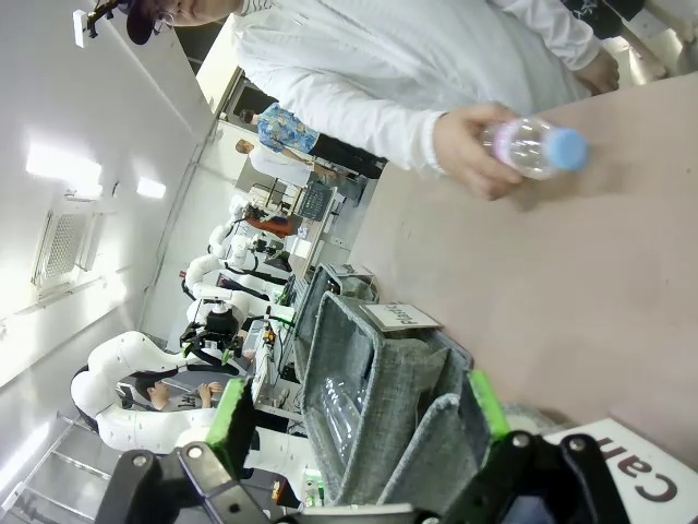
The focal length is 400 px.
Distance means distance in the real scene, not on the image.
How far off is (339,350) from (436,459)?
1.276 ft

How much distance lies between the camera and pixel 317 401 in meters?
0.668

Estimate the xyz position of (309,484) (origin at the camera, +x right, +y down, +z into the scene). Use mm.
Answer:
(-106, 560, 925)

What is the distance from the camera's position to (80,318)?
3.240m

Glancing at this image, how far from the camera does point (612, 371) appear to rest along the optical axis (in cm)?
23.4

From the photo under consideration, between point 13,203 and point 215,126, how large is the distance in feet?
13.140

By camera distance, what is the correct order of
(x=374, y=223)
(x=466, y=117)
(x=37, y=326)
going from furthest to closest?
(x=37, y=326) → (x=374, y=223) → (x=466, y=117)

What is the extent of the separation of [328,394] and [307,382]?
0.047m

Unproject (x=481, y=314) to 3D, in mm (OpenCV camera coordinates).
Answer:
(148, 50, 423)

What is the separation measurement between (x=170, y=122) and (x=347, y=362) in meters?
4.228

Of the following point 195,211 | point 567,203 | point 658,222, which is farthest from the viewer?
point 195,211

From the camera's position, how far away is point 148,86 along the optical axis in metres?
3.009

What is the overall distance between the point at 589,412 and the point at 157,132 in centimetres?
441.4

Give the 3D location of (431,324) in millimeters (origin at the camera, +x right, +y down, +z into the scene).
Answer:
(104, 69, 490)

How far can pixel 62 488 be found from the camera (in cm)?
248.8

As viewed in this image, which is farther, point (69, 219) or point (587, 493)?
point (69, 219)

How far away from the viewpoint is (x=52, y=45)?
5.029ft

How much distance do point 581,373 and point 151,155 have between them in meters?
4.406

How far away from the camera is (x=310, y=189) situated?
2385 millimetres

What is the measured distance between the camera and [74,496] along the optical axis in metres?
2.507

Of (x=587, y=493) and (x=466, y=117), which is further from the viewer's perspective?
(x=466, y=117)

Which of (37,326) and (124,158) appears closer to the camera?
(37,326)

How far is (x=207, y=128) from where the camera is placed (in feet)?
17.579
